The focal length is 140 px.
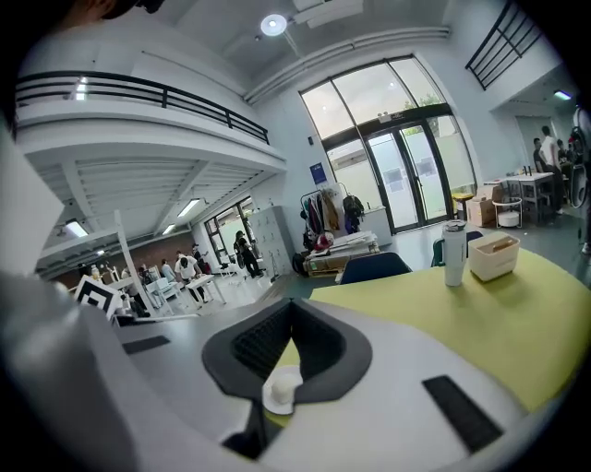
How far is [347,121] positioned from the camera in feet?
8.848

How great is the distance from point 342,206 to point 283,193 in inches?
62.57

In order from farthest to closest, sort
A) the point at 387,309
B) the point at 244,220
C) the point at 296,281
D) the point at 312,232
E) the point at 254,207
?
the point at 244,220, the point at 254,207, the point at 312,232, the point at 296,281, the point at 387,309

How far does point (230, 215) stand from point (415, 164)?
5.756 metres

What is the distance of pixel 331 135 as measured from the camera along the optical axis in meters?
2.941

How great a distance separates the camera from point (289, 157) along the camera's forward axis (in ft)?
10.797

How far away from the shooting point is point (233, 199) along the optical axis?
4.593 meters

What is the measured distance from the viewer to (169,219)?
12.903ft

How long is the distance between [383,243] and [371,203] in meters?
0.987

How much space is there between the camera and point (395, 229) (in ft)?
9.448

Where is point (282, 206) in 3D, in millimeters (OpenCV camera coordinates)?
(-326, -697, 3714)

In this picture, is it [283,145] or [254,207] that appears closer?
[283,145]

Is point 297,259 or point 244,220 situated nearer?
point 297,259

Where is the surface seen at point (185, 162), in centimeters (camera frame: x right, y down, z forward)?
(-184.1, -118.6, 185.8)

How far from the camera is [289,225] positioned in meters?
3.762

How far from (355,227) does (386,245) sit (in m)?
0.775

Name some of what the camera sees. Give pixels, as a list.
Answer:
- plate [279, 392]

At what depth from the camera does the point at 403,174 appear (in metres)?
2.551
